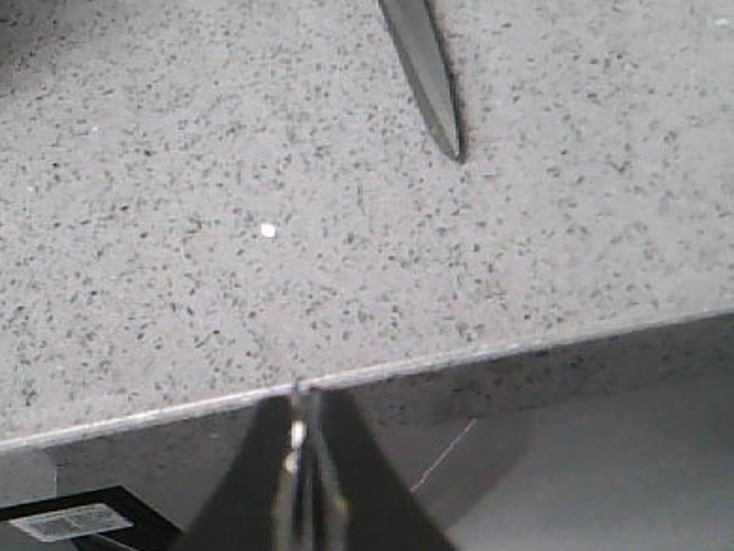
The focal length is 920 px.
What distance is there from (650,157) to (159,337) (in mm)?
145

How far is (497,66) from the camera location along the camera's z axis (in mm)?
285

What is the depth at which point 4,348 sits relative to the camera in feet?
0.898

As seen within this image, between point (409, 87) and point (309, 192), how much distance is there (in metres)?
0.048

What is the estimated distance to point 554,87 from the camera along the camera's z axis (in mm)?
275

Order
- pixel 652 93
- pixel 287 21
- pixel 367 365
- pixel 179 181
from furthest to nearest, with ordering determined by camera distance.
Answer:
pixel 287 21, pixel 179 181, pixel 652 93, pixel 367 365

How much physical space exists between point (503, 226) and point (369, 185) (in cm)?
4.3

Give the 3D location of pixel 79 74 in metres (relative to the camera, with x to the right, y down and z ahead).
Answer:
(-0.106, -0.074, 0.331)

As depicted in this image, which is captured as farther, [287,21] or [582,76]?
[287,21]

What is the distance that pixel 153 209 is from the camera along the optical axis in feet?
0.946

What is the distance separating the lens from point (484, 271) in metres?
0.249

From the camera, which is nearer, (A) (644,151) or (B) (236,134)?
(A) (644,151)

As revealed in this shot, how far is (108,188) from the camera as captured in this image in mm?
297

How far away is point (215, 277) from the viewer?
10.59 inches

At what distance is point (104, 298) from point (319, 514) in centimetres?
19.5

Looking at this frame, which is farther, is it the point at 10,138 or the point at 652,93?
the point at 10,138

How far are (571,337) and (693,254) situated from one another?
0.122 ft

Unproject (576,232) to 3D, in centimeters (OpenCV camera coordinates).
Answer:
(5.5, -1.2, 24.8)

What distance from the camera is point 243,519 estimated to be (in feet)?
0.278

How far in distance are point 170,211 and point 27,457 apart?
0.274 ft

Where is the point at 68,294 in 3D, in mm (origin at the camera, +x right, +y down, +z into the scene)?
(-92, 6, 279)

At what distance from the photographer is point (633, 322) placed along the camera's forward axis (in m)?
0.232

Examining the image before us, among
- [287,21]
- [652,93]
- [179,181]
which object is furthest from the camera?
[287,21]
